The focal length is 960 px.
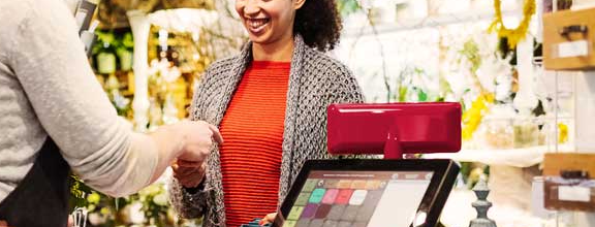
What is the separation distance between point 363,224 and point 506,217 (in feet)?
6.08

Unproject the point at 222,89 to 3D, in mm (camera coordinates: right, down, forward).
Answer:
(-193, -62, 2473)

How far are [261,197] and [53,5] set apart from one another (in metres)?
1.02

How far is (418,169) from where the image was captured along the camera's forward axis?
1546 mm

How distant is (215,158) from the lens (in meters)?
2.42

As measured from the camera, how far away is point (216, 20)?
497cm

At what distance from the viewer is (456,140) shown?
1.66 metres

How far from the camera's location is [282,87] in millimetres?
2444

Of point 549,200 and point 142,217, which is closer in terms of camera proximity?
point 549,200

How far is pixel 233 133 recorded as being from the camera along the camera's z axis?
2403 millimetres

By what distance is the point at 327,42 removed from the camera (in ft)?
8.59

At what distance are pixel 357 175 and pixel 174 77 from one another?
4085 millimetres

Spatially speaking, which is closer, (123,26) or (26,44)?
(26,44)

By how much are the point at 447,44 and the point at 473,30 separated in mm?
207

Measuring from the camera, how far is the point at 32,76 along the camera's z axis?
144cm

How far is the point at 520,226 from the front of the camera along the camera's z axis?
3.03m

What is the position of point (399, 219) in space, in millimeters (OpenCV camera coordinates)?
(155, 162, 1489)

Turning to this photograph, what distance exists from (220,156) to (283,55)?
1.04ft

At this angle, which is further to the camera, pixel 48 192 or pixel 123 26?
pixel 123 26

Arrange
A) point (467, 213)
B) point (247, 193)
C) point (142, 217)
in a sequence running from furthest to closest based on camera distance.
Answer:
point (142, 217)
point (467, 213)
point (247, 193)

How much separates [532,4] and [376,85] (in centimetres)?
205

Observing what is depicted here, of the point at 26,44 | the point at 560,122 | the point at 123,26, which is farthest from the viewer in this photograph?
the point at 123,26

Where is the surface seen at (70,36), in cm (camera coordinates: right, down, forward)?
(-35, -12, 149)
